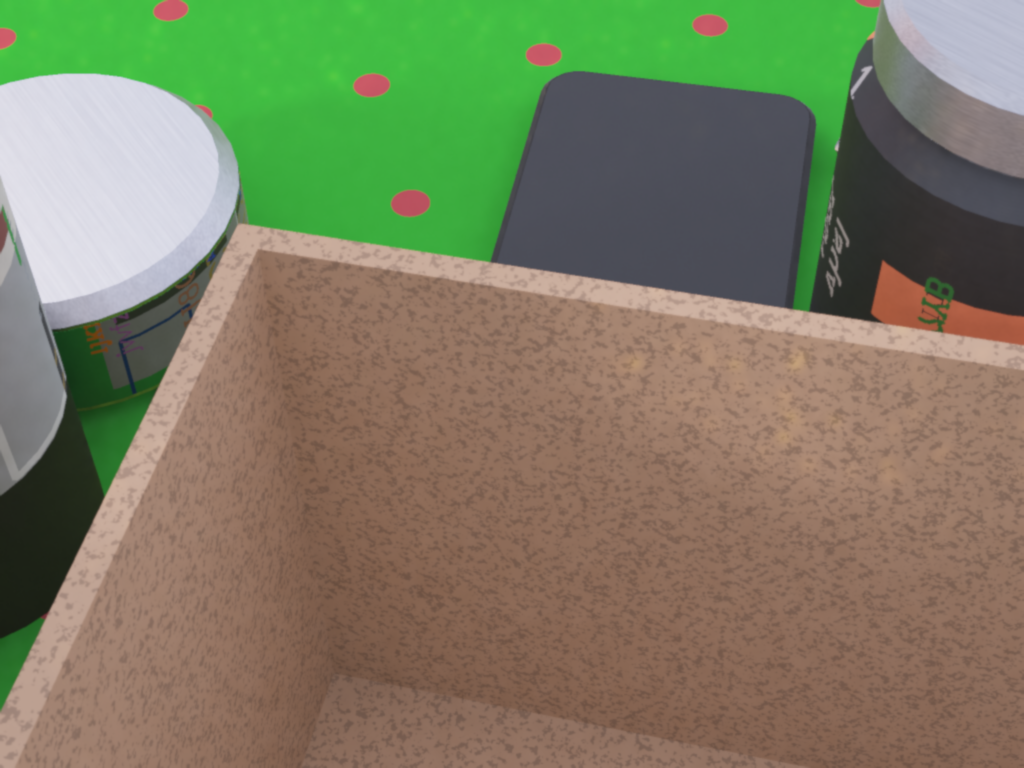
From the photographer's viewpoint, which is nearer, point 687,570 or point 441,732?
point 687,570

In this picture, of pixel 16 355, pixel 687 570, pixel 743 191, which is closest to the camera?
pixel 687 570

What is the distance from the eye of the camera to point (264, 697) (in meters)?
0.282

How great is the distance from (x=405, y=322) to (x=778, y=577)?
0.076 m

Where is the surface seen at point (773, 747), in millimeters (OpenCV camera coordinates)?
(49, 68, 311)

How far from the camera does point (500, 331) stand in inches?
9.48

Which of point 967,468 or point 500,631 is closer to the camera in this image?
point 967,468

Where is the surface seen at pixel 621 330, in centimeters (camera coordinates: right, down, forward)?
(1.5, -0.8, 23.5)

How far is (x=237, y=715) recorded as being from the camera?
268 mm

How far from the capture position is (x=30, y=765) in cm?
19.0

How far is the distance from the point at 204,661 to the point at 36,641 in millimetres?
52

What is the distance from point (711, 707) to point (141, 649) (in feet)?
0.405

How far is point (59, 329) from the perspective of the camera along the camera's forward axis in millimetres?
351

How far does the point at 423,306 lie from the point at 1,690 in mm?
145

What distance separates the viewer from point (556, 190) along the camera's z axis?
1.348 feet

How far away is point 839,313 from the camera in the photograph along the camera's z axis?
0.287m

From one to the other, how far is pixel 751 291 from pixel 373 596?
0.131 meters

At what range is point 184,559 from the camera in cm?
23.0

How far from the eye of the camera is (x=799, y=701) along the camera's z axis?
0.297 m

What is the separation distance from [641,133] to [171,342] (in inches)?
5.25

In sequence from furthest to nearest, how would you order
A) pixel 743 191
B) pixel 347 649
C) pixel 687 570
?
1. pixel 743 191
2. pixel 347 649
3. pixel 687 570

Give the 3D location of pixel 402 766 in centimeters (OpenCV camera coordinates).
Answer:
(-2.1, 7.2, 31.4)
